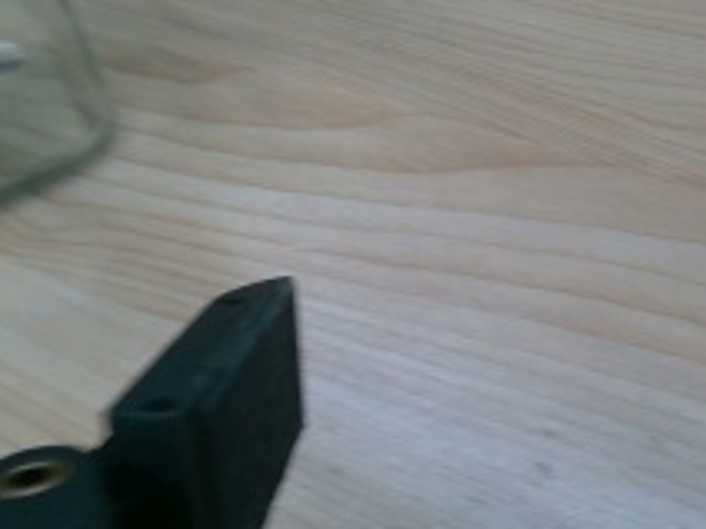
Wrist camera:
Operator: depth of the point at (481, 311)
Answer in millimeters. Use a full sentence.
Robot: The range from the camera to the point at (481, 311) is 162 millimeters.
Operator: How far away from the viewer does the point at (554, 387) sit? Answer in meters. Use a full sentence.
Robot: Measured from the camera, the point at (554, 387) is 0.147 meters away.
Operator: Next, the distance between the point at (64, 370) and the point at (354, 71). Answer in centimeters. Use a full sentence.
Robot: A straight line from the point at (64, 370) to the point at (354, 71) would be 11.9 centimeters long.
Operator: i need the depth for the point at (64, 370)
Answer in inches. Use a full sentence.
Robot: The point at (64, 370) appears at a camera distance of 6.5 inches.
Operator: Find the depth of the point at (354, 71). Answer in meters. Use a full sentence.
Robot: The distance from the camera to the point at (354, 71) is 0.225 meters.
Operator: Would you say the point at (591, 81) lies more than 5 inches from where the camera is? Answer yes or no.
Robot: Yes
